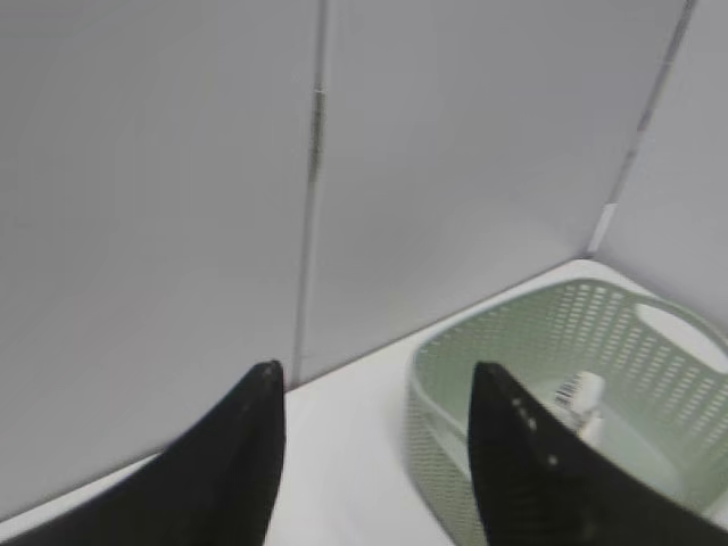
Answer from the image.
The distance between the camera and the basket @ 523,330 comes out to 41.6cm.
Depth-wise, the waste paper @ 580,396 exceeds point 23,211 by 16.4cm.
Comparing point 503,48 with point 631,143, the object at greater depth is point 631,143.
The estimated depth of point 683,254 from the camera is 56.5cm.
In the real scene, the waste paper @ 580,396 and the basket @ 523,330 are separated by 6.2cm, point to point.
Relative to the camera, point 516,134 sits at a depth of 44.8cm.
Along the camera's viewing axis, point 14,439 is 30.1cm out.
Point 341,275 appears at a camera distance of 40.1cm.
